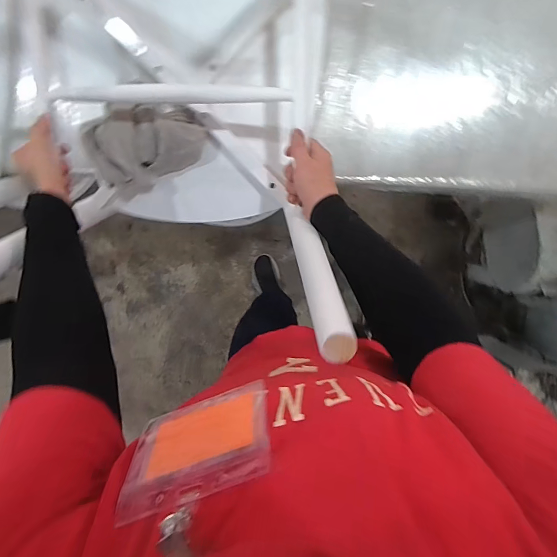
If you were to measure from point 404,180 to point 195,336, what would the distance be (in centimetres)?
107.0

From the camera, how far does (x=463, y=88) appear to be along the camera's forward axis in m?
0.652

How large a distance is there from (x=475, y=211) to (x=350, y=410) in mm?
1108

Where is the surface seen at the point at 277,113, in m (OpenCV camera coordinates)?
(-0.002, -0.290, 0.640)

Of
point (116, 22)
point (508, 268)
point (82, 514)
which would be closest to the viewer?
point (82, 514)

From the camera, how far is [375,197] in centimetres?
135.8

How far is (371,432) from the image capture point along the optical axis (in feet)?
0.740

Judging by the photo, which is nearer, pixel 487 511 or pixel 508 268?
pixel 487 511

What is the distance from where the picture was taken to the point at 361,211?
136.8 centimetres

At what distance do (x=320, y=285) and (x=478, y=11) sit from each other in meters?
0.624

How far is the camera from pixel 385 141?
0.675 m

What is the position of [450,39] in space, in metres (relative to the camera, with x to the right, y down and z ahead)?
(0.304, -0.422, 0.643)

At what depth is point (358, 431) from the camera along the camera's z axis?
0.743 ft

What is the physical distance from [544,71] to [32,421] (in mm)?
897

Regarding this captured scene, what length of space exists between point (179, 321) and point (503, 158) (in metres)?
1.213

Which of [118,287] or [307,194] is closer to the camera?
[307,194]

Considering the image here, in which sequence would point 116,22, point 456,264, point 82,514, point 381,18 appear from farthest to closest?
point 456,264 > point 381,18 > point 116,22 > point 82,514

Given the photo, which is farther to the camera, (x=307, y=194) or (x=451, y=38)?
(x=451, y=38)

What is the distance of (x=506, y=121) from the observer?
660mm

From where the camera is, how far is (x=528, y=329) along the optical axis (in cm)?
112.1

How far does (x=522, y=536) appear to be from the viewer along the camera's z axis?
0.173 metres

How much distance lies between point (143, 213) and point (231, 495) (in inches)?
22.79

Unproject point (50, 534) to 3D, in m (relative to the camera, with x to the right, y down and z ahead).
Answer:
(-0.136, 0.153, 0.217)
